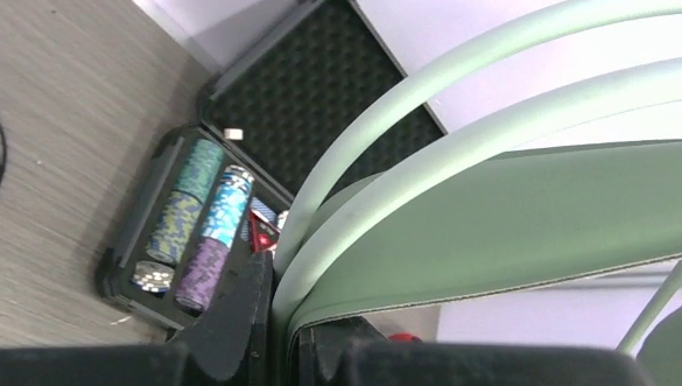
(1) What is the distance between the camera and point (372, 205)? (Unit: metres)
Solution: I'd say 0.094 metres.
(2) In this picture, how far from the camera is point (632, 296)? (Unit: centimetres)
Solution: 92.0 centimetres.
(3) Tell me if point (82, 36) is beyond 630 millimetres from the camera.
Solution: No
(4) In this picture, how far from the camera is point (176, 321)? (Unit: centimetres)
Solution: Close to 48.9 centimetres.
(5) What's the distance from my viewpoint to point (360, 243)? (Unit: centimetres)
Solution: Approximately 10.0 centimetres.
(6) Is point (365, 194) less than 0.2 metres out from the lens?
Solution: Yes
